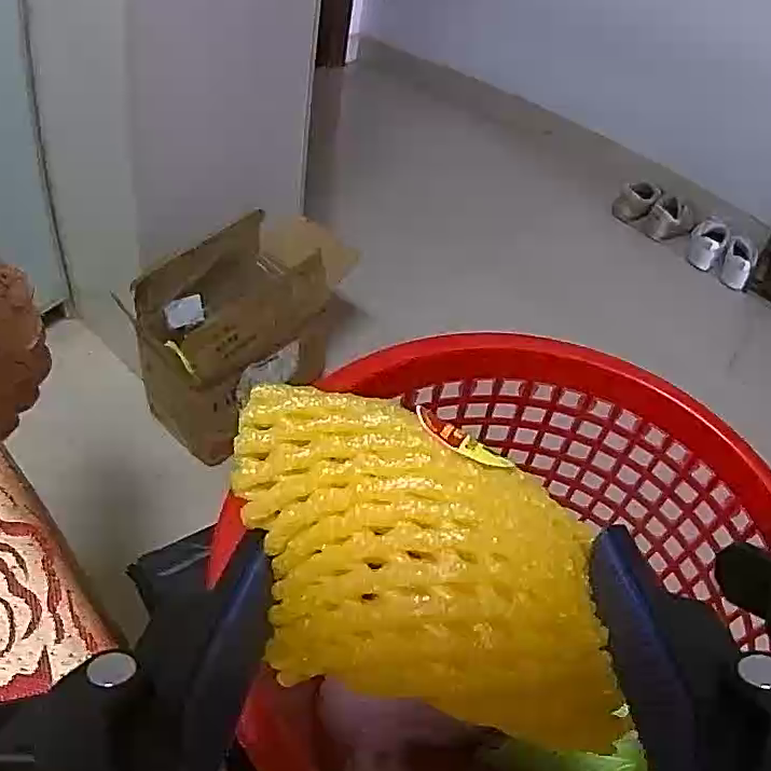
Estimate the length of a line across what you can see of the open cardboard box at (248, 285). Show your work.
Physical size ≈ 38.3 cm
Opposite edges: (150, 408), (304, 217)
Apparent size = √((304 - 150)² + (408 - 217)²) = 245 px
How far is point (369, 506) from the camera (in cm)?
12.1
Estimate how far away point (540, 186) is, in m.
1.712
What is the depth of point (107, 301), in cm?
98.6
